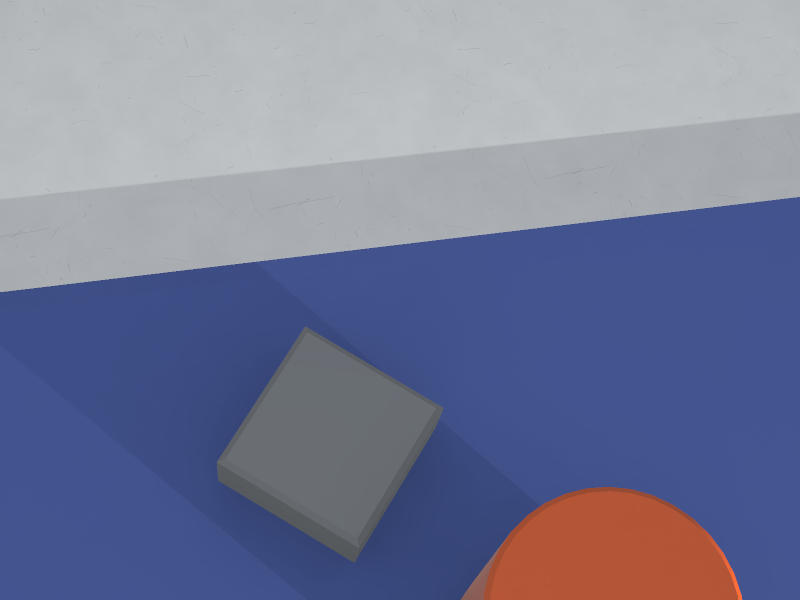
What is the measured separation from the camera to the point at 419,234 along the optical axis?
6.627 feet

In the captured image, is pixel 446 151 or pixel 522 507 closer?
pixel 522 507

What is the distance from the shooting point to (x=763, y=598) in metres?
0.350

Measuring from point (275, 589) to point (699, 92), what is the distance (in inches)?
73.15

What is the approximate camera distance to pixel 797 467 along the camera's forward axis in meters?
0.361

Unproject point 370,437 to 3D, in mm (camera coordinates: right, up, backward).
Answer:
(-6, -28, -335)

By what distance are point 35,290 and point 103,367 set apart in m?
0.024

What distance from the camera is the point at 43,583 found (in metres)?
0.338

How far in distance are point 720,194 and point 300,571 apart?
179.4cm

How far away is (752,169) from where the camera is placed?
2091 millimetres

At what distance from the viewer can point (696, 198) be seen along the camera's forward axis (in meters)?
2.070

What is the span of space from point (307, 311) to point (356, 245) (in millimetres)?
1646

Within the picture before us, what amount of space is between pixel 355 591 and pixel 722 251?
117mm

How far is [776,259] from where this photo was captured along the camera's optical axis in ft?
1.239

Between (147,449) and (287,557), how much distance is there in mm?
38

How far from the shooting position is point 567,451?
0.358m

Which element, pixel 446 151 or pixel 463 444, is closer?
pixel 463 444

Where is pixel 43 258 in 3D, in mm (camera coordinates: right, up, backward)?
(-433, 50, -1967)

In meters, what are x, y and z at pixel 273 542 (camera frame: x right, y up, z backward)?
(-0.027, -0.052, -0.345)

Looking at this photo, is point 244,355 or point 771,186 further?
point 771,186

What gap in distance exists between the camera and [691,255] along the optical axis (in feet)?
1.234
